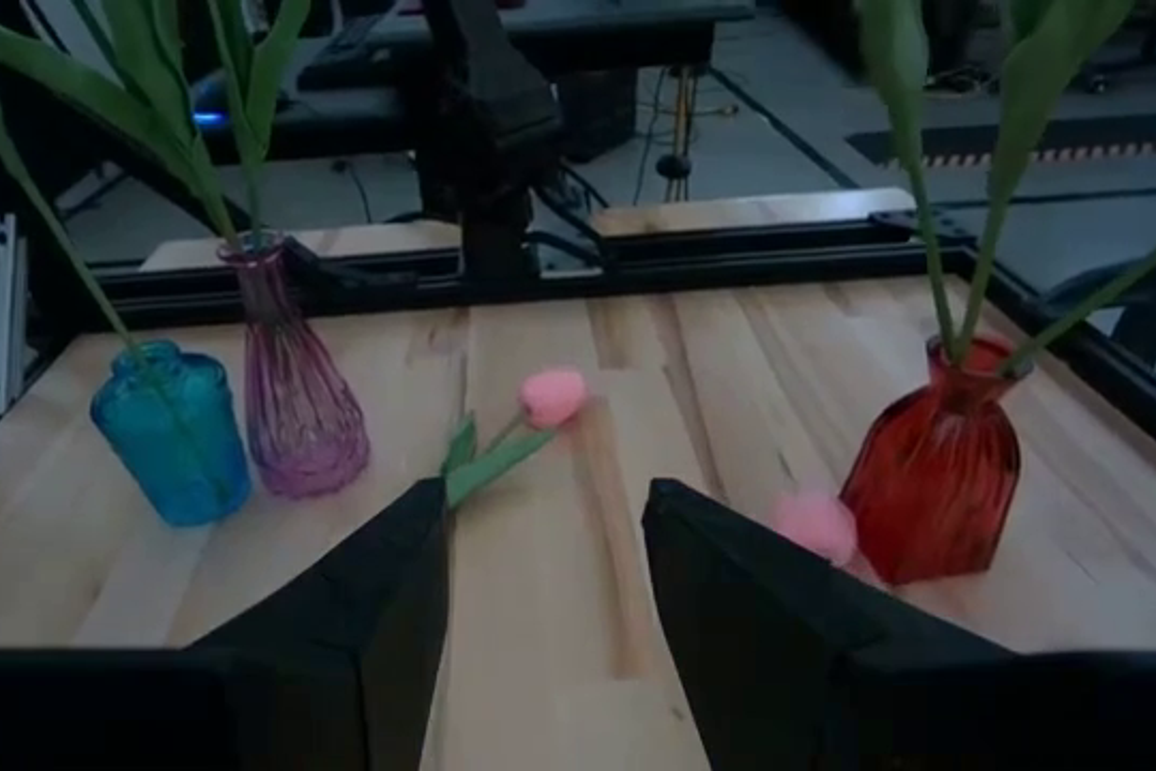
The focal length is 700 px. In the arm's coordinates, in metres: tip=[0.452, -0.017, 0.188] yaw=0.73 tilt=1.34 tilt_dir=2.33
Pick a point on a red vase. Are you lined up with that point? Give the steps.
Red vase: at (932, 482)
Spot straight below the gripper: below the picture
Gap right in the picture ~ 0.166 m
Gap up in the picture ~ 0.143 m
Picture right, in the arm's axes = (cos(yaw), sin(yaw)) = (cos(0.73), sin(0.73)) = (0.745, 0.667)
Picture up, in the arm's axes = (-sin(yaw), cos(yaw)) = (-0.667, 0.745)
Move = gap right * picture right + gap up * picture up = 0.166 * (0.745, 0.667) + 0.143 * (-0.667, 0.745) = (0.028, 0.217) m
Target = tip + move = (0.452, -0.017) + (0.028, 0.217) = (0.480, 0.200) m
Length of the move = sqrt(0.028**2 + 0.217**2) = 0.219 m
Lined up (within 0.02 m)? 0.219 >= 0.02, so no
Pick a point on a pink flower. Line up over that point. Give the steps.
Pink flower: at (812, 521)
Spot straight below the gripper: below the picture
Gap right in the picture ~ 0.124 m
Gap up in the picture ~ 0.153 m
Picture right, in the arm's axes = (cos(yaw), sin(yaw)) = (cos(0.73), sin(0.73)) = (0.745, 0.667)
Picture up, in the arm's axes = (-sin(yaw), cos(yaw)) = (-0.667, 0.745)
Move = gap right * picture right + gap up * picture up = 0.124 * (0.745, 0.667) + 0.153 * (-0.667, 0.745) = (-0.010, 0.197) m
Target = tip + move = (0.452, -0.017) + (-0.010, 0.197) = (0.442, 0.180) m
Length of the move = sqrt((-0.010)**2 + 0.197**2) = 0.197 m
Lined up before moving (within 0.02 m)? 0.197 >= 0.02, so no
